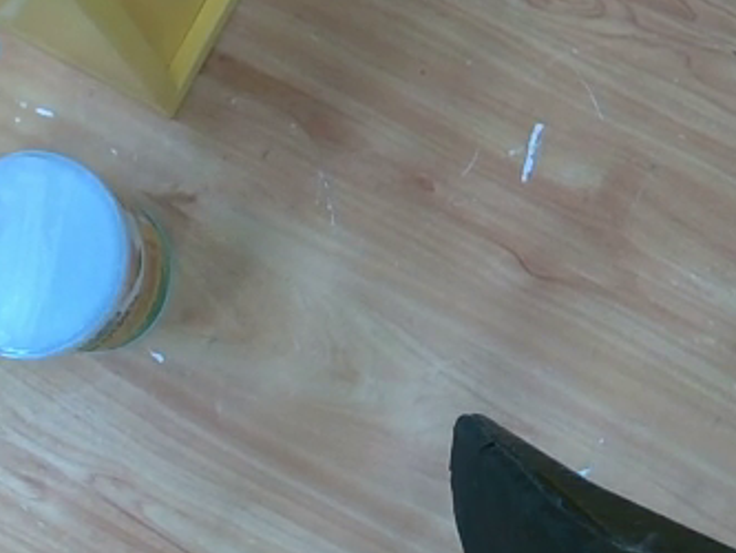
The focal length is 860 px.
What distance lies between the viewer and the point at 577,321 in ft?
1.260

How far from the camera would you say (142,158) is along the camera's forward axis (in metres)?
0.387

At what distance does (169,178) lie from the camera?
0.386m

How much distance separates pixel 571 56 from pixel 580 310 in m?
0.111

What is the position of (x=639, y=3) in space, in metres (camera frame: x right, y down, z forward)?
(0.116, -0.117, 0.396)

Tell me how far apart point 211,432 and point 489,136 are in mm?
179

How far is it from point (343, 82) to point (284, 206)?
61mm

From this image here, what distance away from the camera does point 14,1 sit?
1.000 feet

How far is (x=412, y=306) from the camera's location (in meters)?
0.383

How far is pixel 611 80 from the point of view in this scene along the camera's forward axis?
15.46 inches

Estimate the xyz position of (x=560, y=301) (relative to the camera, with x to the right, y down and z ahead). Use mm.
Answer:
(82, 11, 384)

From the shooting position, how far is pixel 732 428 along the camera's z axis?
381 mm

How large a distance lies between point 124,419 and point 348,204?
5.48 inches

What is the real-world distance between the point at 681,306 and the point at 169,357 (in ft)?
0.732

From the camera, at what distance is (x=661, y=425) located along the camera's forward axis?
1.249 feet

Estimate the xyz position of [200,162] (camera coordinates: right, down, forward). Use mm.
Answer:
(-76, -51, 387)

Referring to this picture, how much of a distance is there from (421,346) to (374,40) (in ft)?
0.450

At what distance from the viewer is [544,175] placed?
389 mm
